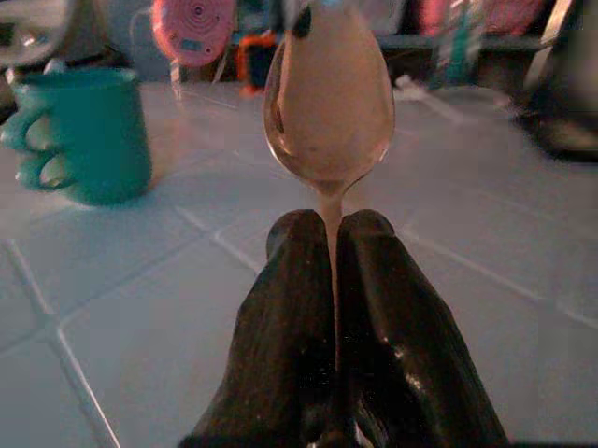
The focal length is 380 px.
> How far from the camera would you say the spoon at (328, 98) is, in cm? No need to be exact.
The spoon at (328, 98) sits about 12 cm away.
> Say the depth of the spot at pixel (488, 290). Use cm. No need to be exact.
22 cm from the camera.
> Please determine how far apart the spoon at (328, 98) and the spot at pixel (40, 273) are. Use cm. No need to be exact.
Just about 21 cm.
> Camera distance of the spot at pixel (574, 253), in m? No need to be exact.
0.25 m.
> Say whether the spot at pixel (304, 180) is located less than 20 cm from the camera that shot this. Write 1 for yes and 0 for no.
1
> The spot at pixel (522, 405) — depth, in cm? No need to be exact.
It's about 16 cm away.
